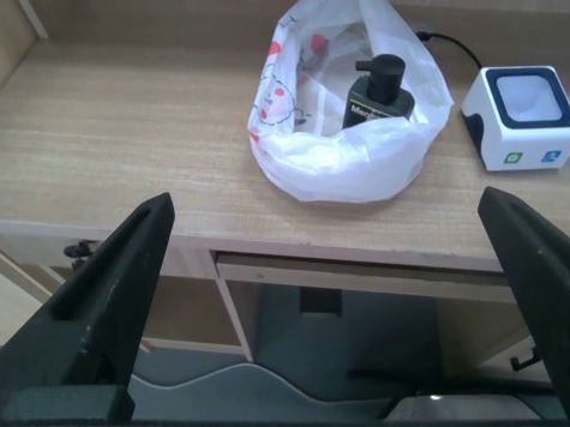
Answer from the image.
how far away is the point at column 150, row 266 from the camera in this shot 4 inches
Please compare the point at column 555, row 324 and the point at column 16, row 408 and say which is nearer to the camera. the point at column 16, row 408
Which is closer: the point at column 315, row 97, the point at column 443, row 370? the point at column 315, row 97
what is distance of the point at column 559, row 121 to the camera 17 inches
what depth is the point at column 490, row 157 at 18 inches
